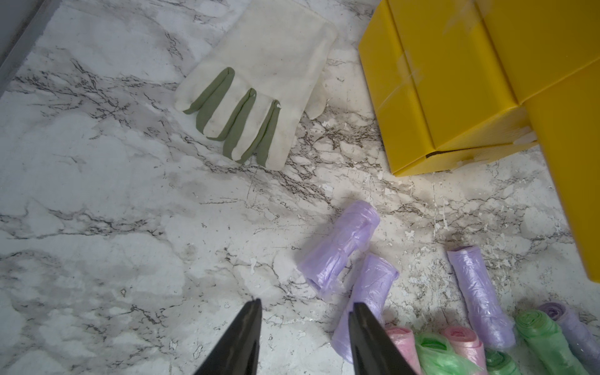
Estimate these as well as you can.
Which of the glove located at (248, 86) or the pink roll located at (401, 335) would a wiper moving upward from the image's bottom border reach sooner?
The pink roll.

Would swinging the camera right bring the pink roll closer to the middle of the image?
Yes.

Suppose the glove is centered in the frame; which way should the camera turn to center the pink roll instead, left or right?
Right.

